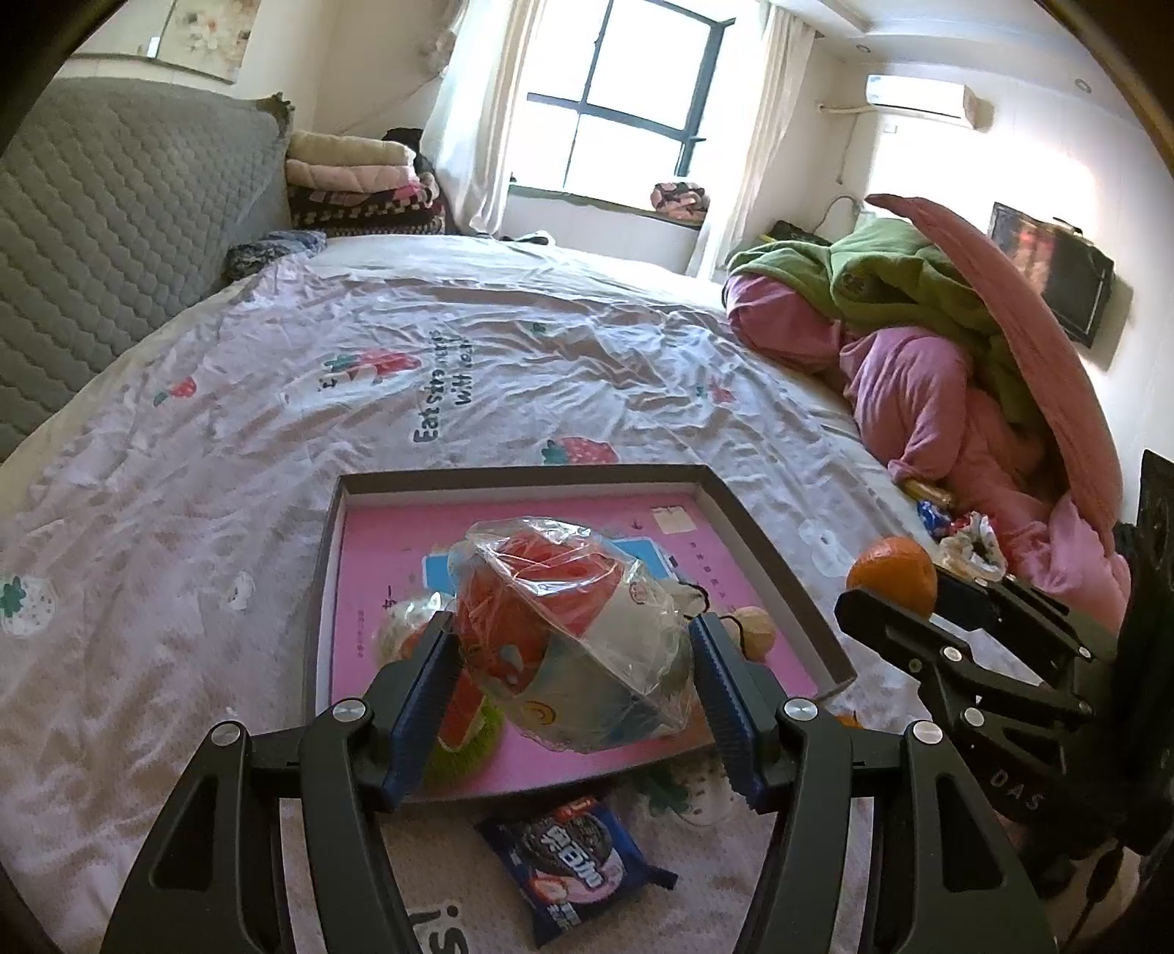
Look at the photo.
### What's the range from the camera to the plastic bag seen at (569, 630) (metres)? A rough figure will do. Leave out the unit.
0.09

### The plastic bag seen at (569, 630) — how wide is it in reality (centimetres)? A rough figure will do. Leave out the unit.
5

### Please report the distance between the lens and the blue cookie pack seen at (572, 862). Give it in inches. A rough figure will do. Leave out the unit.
6

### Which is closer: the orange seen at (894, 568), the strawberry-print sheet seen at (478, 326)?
orange

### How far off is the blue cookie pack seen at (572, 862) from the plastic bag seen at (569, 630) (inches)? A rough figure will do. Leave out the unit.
5

